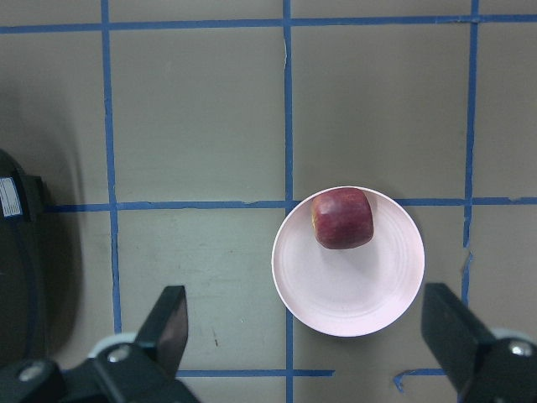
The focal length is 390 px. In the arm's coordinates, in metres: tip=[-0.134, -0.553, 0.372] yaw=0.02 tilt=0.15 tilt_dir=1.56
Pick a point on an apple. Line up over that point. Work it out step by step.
Apple: pixel (341, 216)
Where the gripper would land: (289, 216)
Offset right in the picture ~ 0.059 m
Offset up in the picture ~ 0.004 m
Picture right, in the arm's axes = (cos(yaw), sin(yaw)) = (cos(0.02), sin(0.02)) = (1.000, 0.020)
Picture up, in the arm's axes = (-sin(yaw), cos(yaw)) = (-0.020, 1.000)
Move = offset right * picture right + offset up * picture up = 0.059 * (1.000, 0.020) + 0.004 * (-0.020, 1.000) = (0.059, 0.005) m
Goal = tip + move = (-0.134, -0.553) + (0.059, 0.005) = (-0.075, -0.548) m
Distance to move = sqrt(0.059**2 + 0.005**2) = 0.059 m
Lined up to begin with (within 0.02 m)? 0.059 >= 0.02, so no
